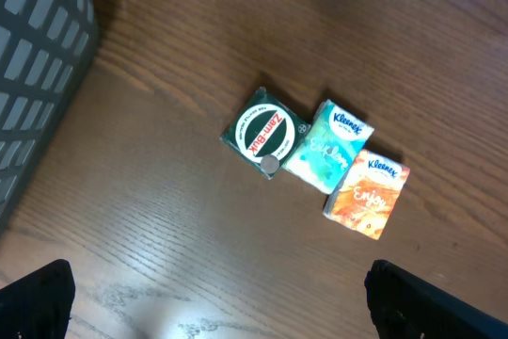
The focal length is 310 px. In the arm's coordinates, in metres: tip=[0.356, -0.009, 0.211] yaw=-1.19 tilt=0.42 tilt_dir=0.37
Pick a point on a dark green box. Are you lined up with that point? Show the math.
Dark green box: pixel (265, 133)
Where the gripper would land: (213, 196)
Offset right in the image ≈ 0.047 m
Offset up in the image ≈ 0.062 m
Image right, in the arm's axes = (cos(yaw), sin(yaw)) = (cos(-1.19), sin(-1.19)) = (0.372, -0.928)
Image up, in the arm's axes = (-sin(yaw), cos(yaw)) = (0.928, 0.372)
Move = offset right × image right + offset up × image up = 0.047 × (0.372, -0.928) + 0.062 × (0.928, 0.372) = (0.075, -0.021) m
Goal = tip + move = (0.356, -0.009) + (0.075, -0.021) = (0.431, -0.030) m
Length of the move = √(0.075² + (-0.021)²) = 0.078 m
Lined up (within 0.02 m)? 0.078 ≥ 0.02, so no
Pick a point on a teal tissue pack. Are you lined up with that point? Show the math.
Teal tissue pack: pixel (320, 161)
Where the gripper would land: (213, 196)
Offset right in the image ≈ 0.097 m
Offset up in the image ≈ 0.037 m
Image right, in the arm's axes = (cos(yaw), sin(yaw)) = (cos(-1.19), sin(-1.19)) = (0.372, -0.928)
Image up, in the arm's axes = (-sin(yaw), cos(yaw)) = (0.928, 0.372)
Move = offset right × image right + offset up × image up = 0.097 × (0.372, -0.928) + 0.037 × (0.928, 0.372) = (0.070, -0.076) m
Goal = tip + move = (0.356, -0.009) + (0.070, -0.076) = (0.426, -0.085) m
Length of the move = √(0.070² + (-0.076)²) = 0.103 m
Lined up (within 0.02 m)? 0.103 ≥ 0.02, so no
